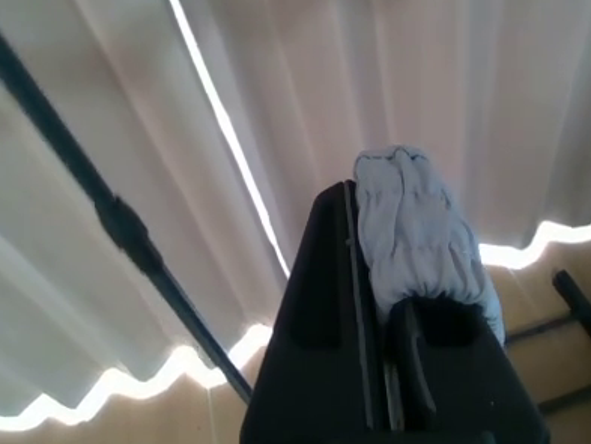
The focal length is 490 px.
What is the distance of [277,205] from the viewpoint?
0.919m

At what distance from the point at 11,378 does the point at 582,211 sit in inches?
54.46

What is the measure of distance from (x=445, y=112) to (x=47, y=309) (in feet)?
2.819

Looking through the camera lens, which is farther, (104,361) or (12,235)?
(104,361)

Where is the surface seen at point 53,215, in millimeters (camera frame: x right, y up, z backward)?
(-405, 11, -846)

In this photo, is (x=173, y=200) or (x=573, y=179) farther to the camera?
(x=573, y=179)

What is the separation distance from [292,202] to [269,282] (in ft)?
0.778

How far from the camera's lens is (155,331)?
112.0cm

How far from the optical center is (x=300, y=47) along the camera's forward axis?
0.725 metres

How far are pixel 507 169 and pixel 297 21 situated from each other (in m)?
0.563

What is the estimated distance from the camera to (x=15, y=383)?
1.144m

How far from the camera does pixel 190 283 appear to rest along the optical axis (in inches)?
39.70

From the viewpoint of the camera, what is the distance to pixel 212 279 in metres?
1.023

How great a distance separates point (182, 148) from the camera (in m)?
0.804

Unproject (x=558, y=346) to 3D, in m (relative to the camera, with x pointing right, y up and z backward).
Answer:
(0.593, -0.281, -1.065)

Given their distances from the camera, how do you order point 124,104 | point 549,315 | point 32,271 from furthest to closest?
point 549,315
point 32,271
point 124,104

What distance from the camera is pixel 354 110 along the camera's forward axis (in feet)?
2.684

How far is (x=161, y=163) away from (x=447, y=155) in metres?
0.528

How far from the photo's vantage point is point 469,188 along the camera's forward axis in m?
1.012

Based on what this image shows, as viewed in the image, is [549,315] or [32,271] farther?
[549,315]

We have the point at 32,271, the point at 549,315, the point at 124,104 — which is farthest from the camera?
the point at 549,315

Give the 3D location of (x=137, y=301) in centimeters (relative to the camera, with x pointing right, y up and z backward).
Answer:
(-32.6, -16.5, -103.8)

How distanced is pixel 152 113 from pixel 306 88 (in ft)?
0.777
